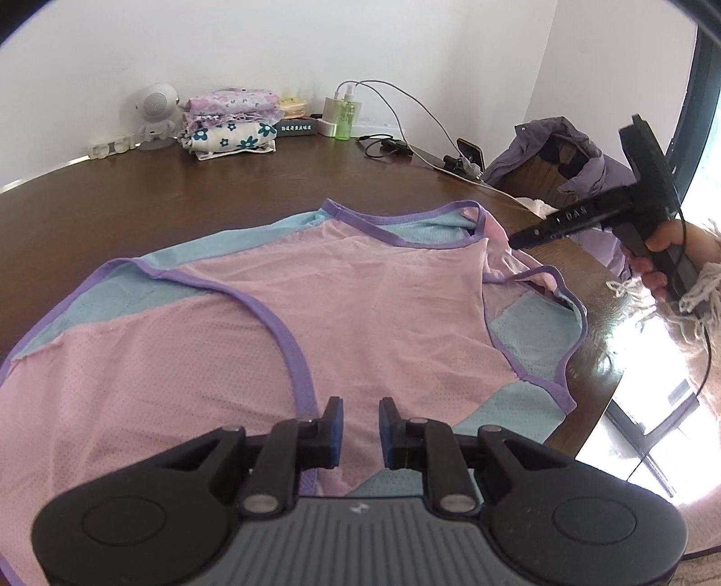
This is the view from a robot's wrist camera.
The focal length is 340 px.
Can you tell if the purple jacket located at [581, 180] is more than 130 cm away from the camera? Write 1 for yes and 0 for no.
0

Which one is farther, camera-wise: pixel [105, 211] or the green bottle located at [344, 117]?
The green bottle located at [344, 117] is farther.

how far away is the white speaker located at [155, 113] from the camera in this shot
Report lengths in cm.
Depth: 43.4 cm.

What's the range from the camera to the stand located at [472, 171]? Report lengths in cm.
The depth is 55.9 cm.

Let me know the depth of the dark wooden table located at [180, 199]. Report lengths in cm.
33.4 cm, roughly.

